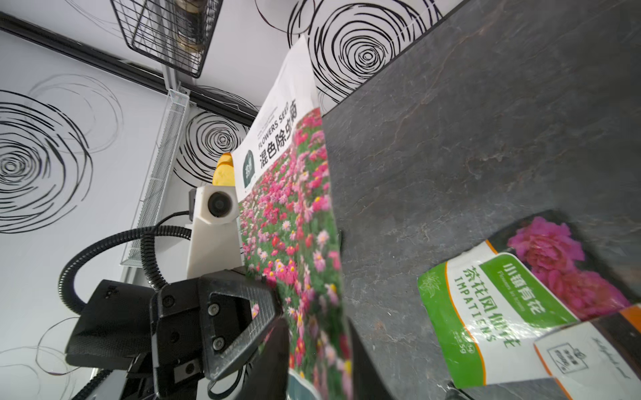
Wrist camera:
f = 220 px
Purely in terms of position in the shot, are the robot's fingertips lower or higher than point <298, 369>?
higher
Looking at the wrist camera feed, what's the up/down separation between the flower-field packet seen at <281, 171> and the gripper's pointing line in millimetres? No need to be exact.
up 44 millimeters
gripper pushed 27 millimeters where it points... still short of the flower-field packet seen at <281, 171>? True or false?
true
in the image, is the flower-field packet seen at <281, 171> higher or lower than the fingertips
higher
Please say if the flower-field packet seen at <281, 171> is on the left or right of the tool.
left
